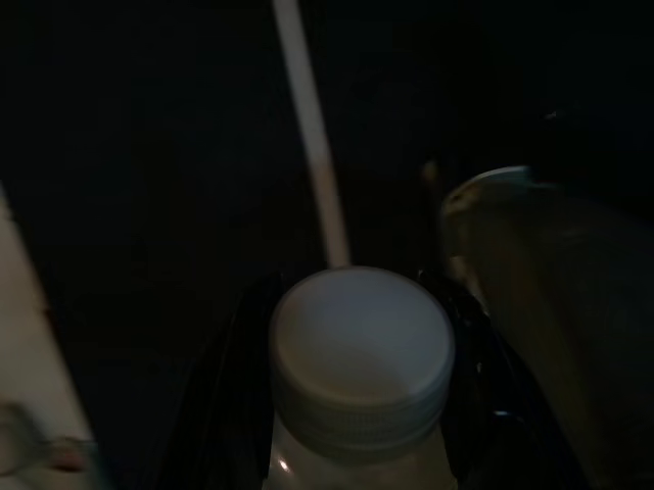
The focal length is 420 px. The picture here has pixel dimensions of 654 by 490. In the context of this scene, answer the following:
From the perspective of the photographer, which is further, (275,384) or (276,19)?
(276,19)

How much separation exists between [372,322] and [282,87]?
0.543 meters

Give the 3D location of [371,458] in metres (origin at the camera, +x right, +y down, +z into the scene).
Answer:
(0.008, 0.039, 0.074)

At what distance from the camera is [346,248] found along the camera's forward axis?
596 millimetres

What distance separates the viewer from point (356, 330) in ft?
0.246

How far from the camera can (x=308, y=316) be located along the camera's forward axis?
0.078m

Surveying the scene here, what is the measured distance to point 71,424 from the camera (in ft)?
2.507

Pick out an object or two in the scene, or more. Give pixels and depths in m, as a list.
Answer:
- white cap (360, 352): 0.072 m

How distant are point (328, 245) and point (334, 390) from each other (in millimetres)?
533

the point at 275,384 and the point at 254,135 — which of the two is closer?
the point at 275,384

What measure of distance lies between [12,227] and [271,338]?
0.775 metres

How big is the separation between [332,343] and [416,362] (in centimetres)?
1.5

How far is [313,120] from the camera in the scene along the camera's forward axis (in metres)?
0.568

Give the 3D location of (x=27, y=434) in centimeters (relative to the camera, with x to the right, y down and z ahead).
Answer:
(-57.8, 37.1, 79.0)

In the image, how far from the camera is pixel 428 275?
0.095 metres

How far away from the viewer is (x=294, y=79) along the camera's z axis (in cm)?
55.6

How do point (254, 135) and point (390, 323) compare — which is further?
point (254, 135)

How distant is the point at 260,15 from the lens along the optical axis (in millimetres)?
546
